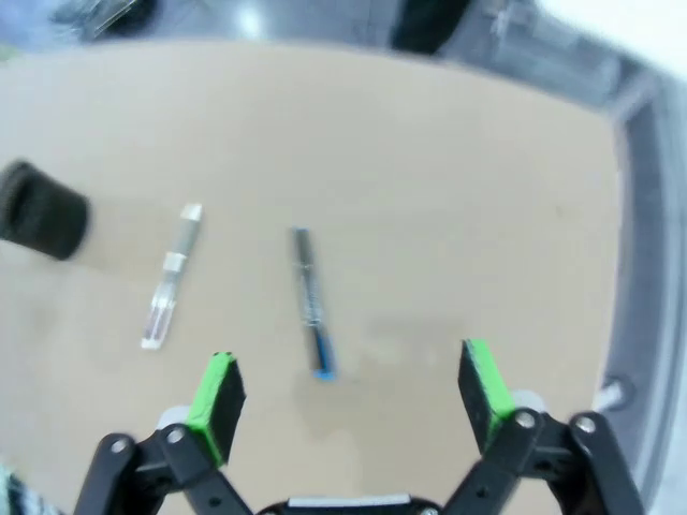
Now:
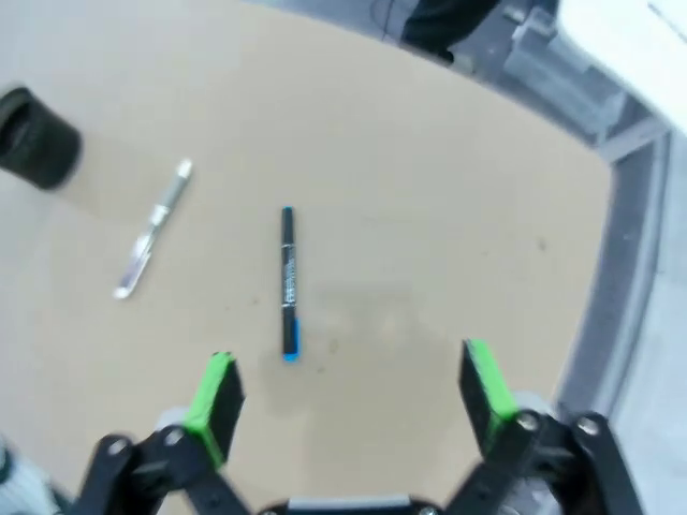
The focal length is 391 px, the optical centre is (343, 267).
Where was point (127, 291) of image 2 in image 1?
[156, 342]
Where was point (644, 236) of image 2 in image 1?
[667, 196]
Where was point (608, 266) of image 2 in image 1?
[638, 234]
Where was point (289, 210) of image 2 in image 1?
[302, 232]
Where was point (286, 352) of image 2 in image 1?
[315, 370]
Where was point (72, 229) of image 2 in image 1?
[94, 291]
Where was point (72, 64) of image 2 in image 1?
[69, 138]
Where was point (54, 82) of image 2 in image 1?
[54, 157]
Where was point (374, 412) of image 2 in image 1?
[420, 419]
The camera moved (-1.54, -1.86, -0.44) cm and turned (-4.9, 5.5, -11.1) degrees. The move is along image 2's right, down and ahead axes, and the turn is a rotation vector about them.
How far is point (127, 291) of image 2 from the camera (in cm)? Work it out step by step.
Same point in image 1: (156, 342)
Lens distortion: too large to triangulate
Depth ~ 31.8 cm
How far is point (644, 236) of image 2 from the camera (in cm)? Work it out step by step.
Same point in image 1: (667, 196)
Lens distortion: too large to triangulate
Depth ~ 133.3 cm
